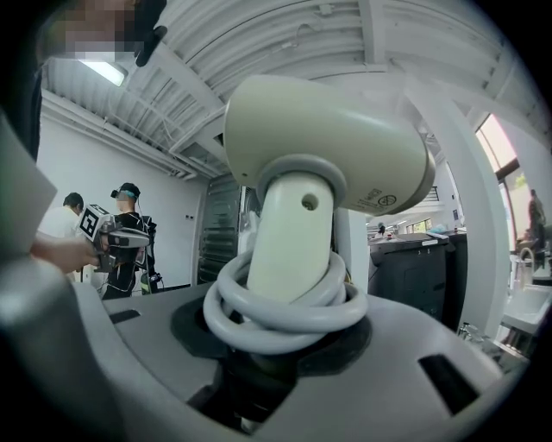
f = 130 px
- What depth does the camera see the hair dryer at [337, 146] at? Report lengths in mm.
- 69 millimeters
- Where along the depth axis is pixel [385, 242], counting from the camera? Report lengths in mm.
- 691 millimeters
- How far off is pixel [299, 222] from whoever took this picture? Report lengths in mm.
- 72 millimeters
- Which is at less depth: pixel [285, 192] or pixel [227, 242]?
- pixel [285, 192]
